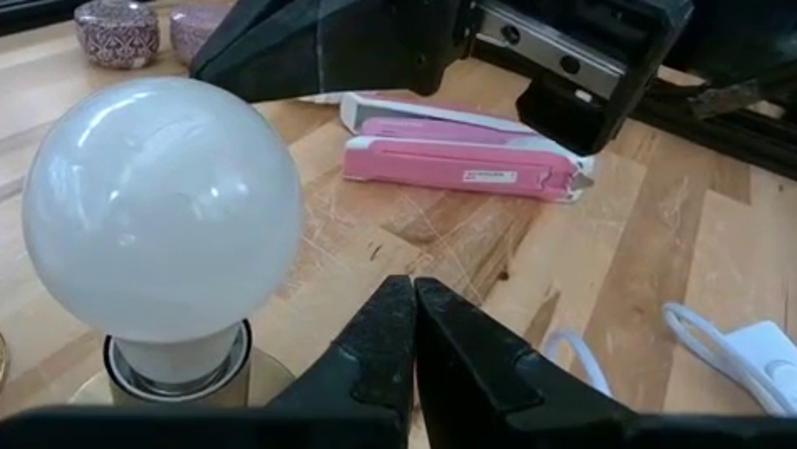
Q1. Planning a pinch grasp on the lightbulb at <161, 210>: how wide is it in centimetres? No need to be exact.
A1. Around 5 centimeters.

